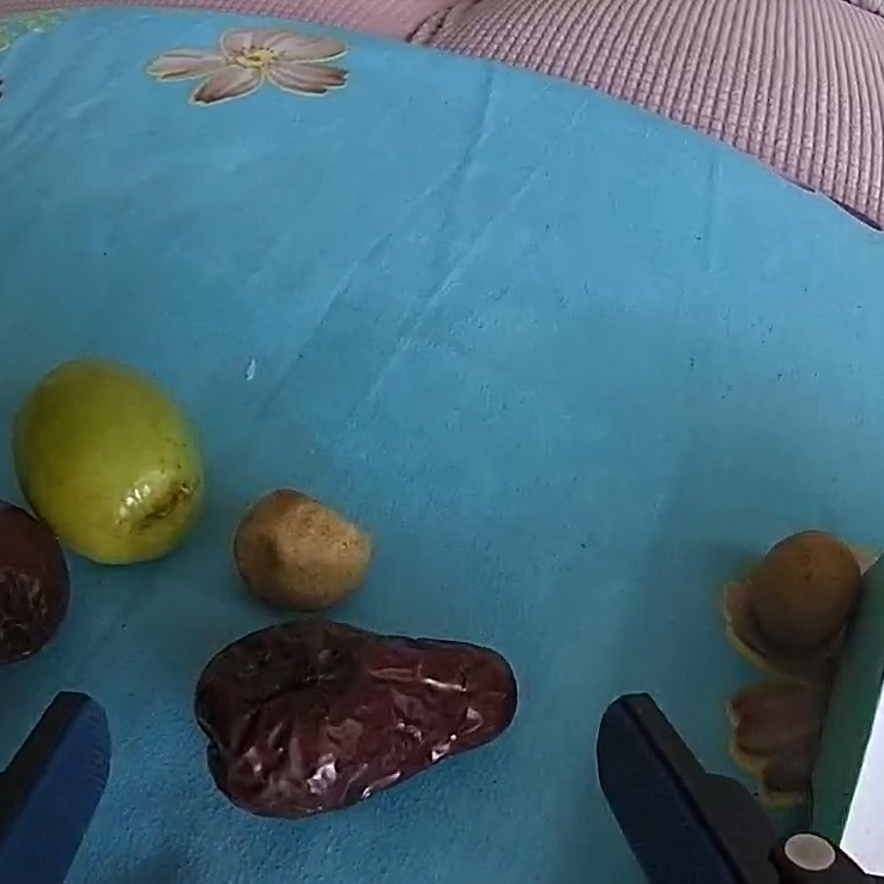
If every pixel's y were replaced by height minus y, which side would the green fruit near [101, 448] land on, right or left?
1. right
2. left
2
Trimming the image from the top edge downward, which of the green fruit near [101, 448] or the dark pear-shaped wrinkled fruit near [314, 713] stays visible longer?
1. the dark pear-shaped wrinkled fruit
2. the green fruit
1
Moving a pointer leftward across the image, is the green fruit near [101, 448] reached after the dark pear-shaped wrinkled fruit near [314, 713]?
1. yes
2. no
1
